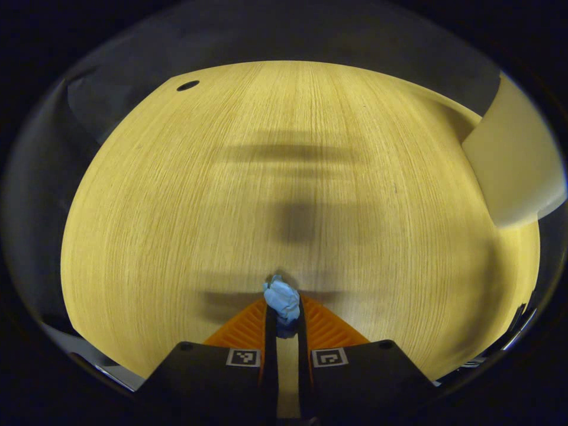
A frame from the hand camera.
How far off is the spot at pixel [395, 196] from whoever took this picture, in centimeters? Estimated at 18.9cm.
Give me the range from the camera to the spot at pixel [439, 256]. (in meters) That's 0.161m.
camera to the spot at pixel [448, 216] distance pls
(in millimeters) Maybe 177mm.
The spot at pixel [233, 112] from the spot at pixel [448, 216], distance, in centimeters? They're about 35.1cm apart.
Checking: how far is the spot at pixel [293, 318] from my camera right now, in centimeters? The spot at pixel [293, 318] sits about 10.4cm away.
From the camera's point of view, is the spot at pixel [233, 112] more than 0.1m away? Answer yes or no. Yes.
